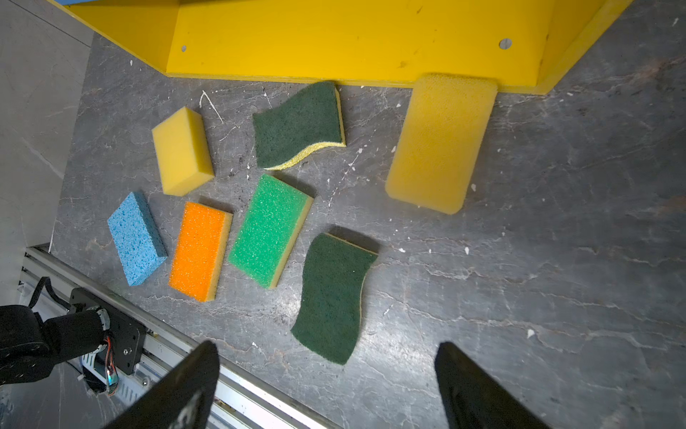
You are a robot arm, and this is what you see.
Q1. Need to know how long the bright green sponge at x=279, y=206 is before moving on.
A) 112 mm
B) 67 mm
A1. A

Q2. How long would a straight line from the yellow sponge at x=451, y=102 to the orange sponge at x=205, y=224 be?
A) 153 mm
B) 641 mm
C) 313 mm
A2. C

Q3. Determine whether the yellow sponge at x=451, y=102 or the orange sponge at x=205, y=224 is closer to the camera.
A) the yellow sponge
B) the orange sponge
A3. A

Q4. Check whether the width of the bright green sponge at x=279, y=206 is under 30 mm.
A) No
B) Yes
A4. A

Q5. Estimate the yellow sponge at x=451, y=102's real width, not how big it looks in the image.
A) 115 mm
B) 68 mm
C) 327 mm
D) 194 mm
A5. B

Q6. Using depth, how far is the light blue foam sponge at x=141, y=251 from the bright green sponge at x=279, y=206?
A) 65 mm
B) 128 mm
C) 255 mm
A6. C

